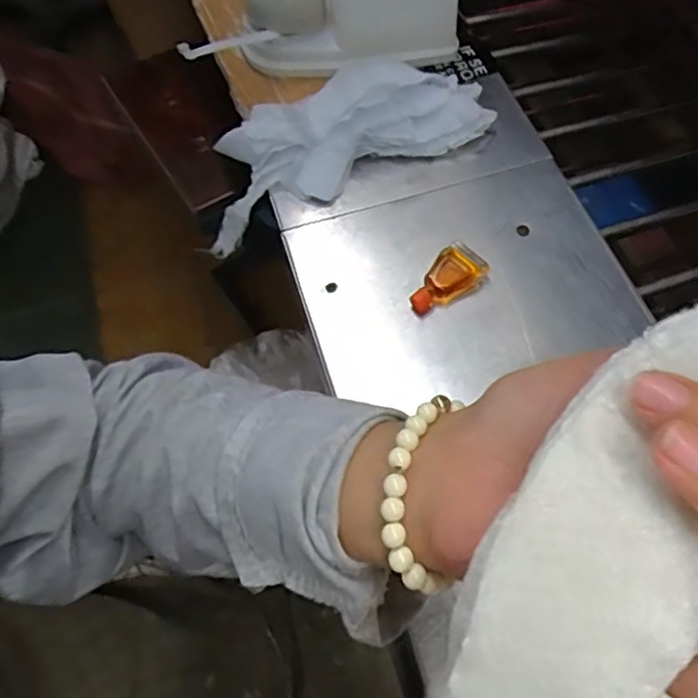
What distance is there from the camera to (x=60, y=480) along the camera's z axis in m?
0.294

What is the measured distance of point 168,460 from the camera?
0.941 feet

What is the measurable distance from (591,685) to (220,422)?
176mm

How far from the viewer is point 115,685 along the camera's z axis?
0.421m

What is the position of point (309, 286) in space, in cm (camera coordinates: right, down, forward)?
(-2.7, -4.8, 48.4)

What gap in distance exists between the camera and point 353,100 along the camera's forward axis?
50.0 centimetres

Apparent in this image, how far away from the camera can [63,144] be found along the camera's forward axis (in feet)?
5.139

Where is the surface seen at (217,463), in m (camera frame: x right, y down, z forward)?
(-0.050, 0.044, 0.272)

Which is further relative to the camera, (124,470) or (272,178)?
(272,178)

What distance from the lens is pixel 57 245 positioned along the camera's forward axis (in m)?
1.528

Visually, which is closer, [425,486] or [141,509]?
[425,486]

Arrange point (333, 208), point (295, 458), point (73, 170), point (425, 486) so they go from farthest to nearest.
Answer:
point (73, 170) → point (333, 208) → point (295, 458) → point (425, 486)

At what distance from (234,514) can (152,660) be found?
0.794 ft

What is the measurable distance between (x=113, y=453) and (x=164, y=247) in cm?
118.3

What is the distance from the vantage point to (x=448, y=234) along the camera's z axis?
48.5 cm

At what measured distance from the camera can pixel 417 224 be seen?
19.48 inches

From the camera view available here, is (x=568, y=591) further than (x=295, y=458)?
No

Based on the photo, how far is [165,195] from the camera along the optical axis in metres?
1.353

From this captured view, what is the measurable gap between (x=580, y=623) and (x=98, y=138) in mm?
1616

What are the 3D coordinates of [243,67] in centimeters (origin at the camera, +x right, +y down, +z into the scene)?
(-9.4, -25.5, 57.1)

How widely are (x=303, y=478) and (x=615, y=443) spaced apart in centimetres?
11.6

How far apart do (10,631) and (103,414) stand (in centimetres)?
19.8

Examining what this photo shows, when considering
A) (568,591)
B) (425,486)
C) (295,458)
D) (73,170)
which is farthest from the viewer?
(73,170)
